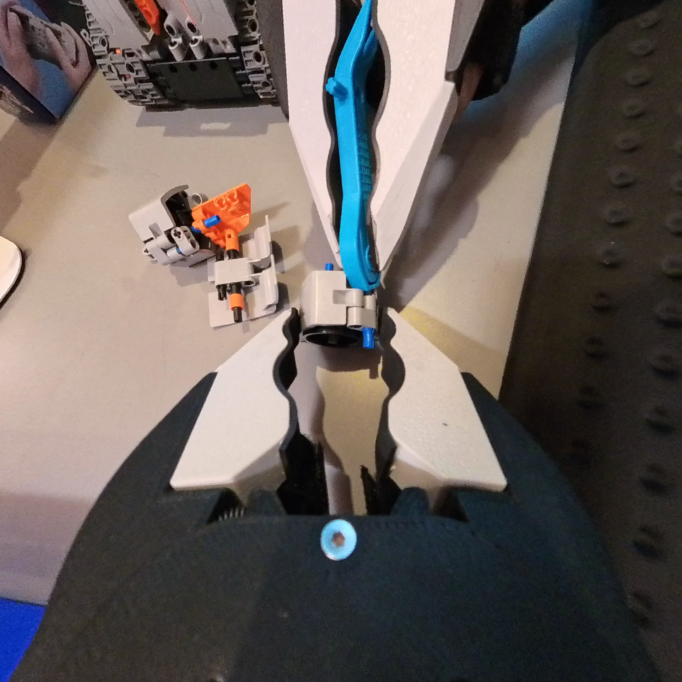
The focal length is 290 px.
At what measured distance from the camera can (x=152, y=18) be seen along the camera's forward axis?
0.594 feet

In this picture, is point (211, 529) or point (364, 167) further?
point (364, 167)

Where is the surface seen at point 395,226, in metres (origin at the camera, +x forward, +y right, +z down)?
(0.115, 0.022, -0.046)

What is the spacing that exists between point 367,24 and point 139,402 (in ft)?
0.684

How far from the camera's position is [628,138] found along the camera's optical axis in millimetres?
142

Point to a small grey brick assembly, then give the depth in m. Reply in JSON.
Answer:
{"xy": [337, 306], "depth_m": 0.121}

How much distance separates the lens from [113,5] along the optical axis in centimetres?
16.8

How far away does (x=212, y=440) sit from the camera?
0.071 meters

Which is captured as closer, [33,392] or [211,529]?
[211,529]

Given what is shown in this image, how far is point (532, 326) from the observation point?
13.3cm

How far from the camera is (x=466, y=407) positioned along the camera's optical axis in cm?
8.0

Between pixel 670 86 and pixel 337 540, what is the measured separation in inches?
9.96

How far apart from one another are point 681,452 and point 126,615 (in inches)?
6.62

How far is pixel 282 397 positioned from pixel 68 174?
30.4cm

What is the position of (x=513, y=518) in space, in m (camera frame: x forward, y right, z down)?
(0.056, 0.034, 0.035)

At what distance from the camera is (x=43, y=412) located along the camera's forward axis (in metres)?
0.181

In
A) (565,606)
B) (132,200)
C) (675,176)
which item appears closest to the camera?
(565,606)

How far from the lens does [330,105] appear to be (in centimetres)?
11.2

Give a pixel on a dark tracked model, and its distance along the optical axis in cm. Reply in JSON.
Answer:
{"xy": [184, 51], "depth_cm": 19.4}
